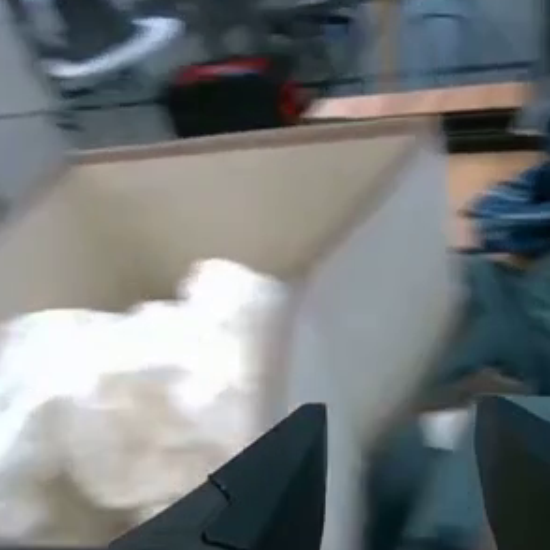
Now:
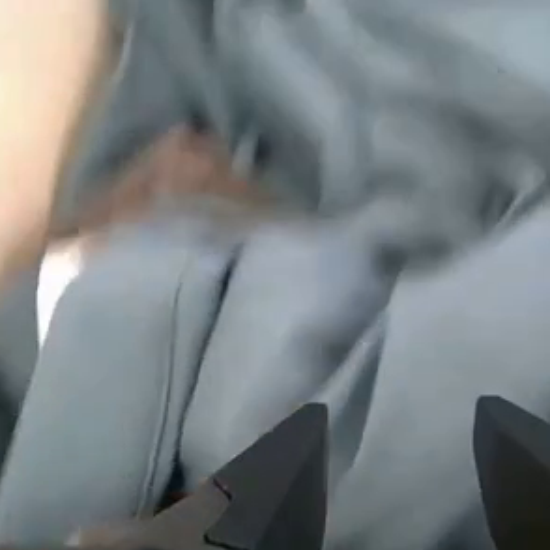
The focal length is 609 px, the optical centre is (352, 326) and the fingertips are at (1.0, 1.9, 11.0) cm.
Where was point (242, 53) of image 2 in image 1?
[541, 329]
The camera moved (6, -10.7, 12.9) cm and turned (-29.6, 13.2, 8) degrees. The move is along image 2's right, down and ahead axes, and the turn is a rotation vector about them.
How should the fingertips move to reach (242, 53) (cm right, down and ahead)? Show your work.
In image 1: (541, 329)
Lens distortion: small
Corrected for the turn = (541, 329) rotated by (29.6, -13.2, -8) degrees = (384, -29)
Parallax in x = 384 − 242 = 142 px
Pixels from centre = 384 − 352 = 32 px
Depth = (focal length × move right − pixels from centre × move ahead) / parallax = (609 × 6 − 32 × 12.9) / 142 = (3654 − 412.8) / 142 = 3241.2 / 142 = 22.8 cm
Right of the camera = (x − centre x) × depth / focal length = (242 − 352) × 22.8 / 609 = -4.1 cm
Down from the camera = (y − centre y) × depth / focal length = (53 − 326) × 22.8 / 609 = -10.2 cm
Offset = (right, down, depth) − fingertips = (-4.1, -10.2, 22.8) − (1.0, 1.9, 11.0) = (-5.1, -12.1, 11.8) cm
Would closing now pinch that exact spot? no
